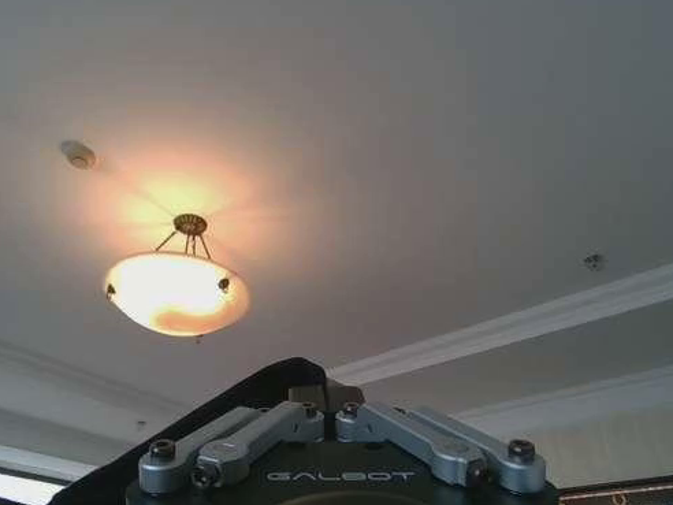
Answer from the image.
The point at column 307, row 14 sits 1520 mm from the camera.
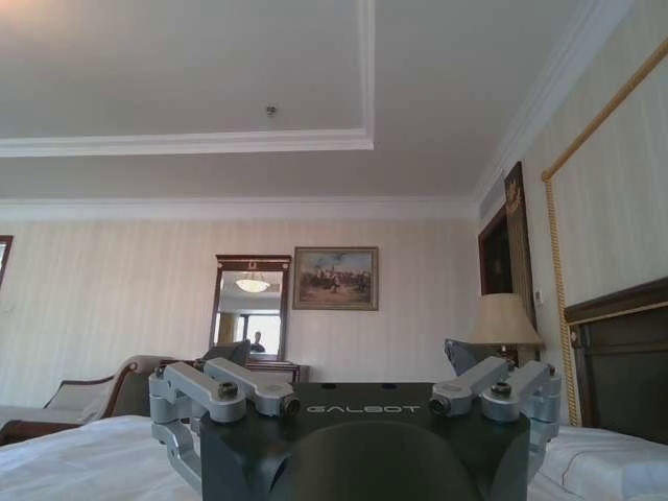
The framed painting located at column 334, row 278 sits 3817 mm from the camera.
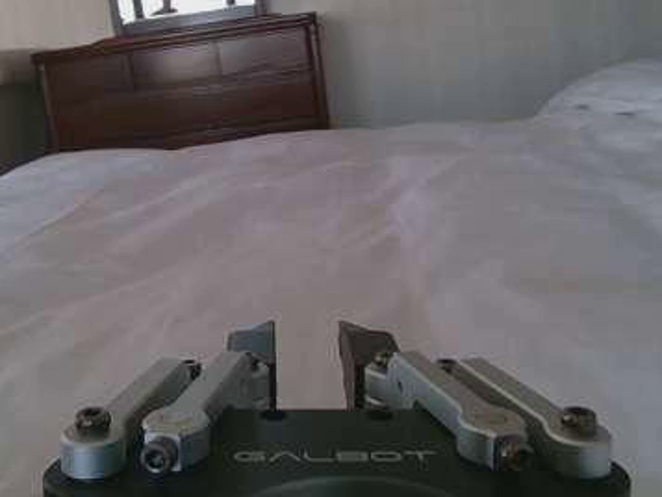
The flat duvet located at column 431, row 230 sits 615 mm from the camera.
